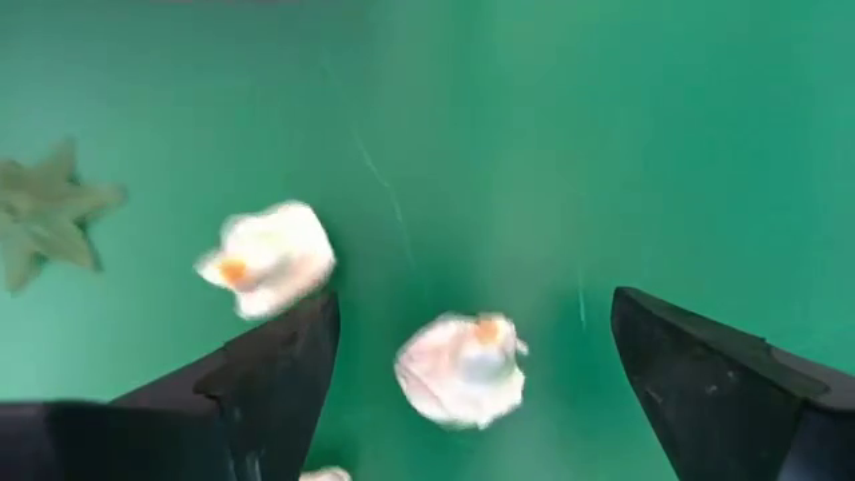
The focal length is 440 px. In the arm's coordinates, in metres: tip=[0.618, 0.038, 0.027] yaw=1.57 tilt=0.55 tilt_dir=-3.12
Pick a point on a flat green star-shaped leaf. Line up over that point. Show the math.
Flat green star-shaped leaf: pixel (48, 213)
Where the gripper would land: (463, 318)
Error right in the image ≈ -0.122 m
Error up in the image ≈ 0.030 m
Image right, in the arm's axes = (cos(yaw), sin(yaw)) = (cos(1.57), sin(1.57)) = (0.001, 1.000)
Image up, in the arm's axes = (-sin(yaw), cos(yaw)) = (-1.000, 0.001)
Move = error right × image right + error up × image up = -0.122 × (0.001, 1.000) + 0.030 × (-1.000, 0.001) = (-0.030, -0.122) m
New position = tip + move = (0.618, 0.038) + (-0.030, -0.122) = (0.588, -0.084) m
Length of the move = √((-0.030)² + (-0.122)²) = 0.126 m
Lined up before moving (within 0.02 m)? 0.126 ≥ 0.02, so no
